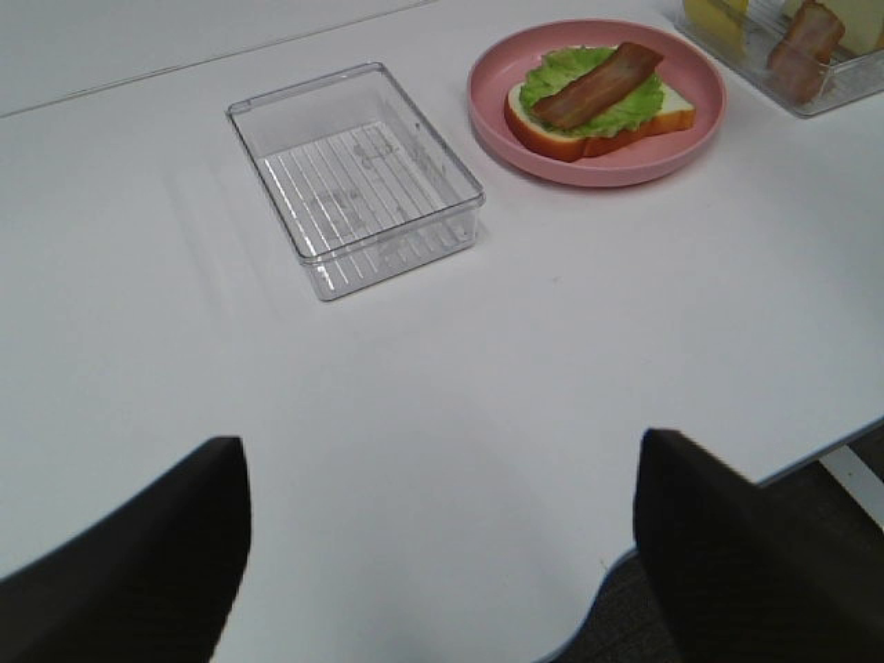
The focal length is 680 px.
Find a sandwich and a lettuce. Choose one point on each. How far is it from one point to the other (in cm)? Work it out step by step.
Sandwich: at (590, 102), depth ≈ 54.6 cm
Lettuce: at (562, 65), depth ≈ 58.6 cm
Offset across the image ≈ 4.6 cm
Depth offset = 58.6 - 54.6 = 4.0 cm
Distance = sqrt(offset across the image^2 + depth offset^2) = sqrt(4.6^2 + 4.0^2) = 6.1 cm
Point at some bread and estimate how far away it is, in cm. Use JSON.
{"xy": [677, 113], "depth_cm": 55.0}
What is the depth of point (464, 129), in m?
0.58
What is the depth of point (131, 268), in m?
0.49
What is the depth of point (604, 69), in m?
0.57
